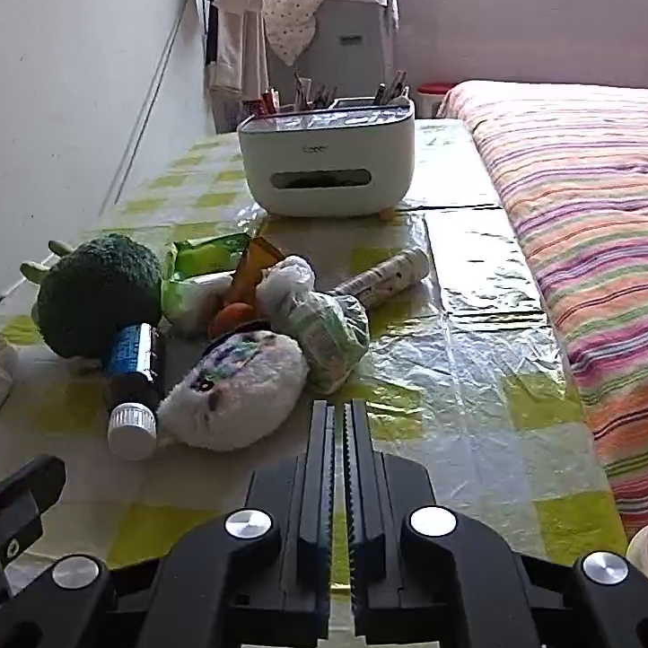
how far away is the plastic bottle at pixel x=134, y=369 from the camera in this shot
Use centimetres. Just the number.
34.2
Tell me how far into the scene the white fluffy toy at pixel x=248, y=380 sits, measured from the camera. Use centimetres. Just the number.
31.2
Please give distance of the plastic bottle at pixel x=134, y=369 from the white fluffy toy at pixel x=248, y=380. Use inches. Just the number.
3.4
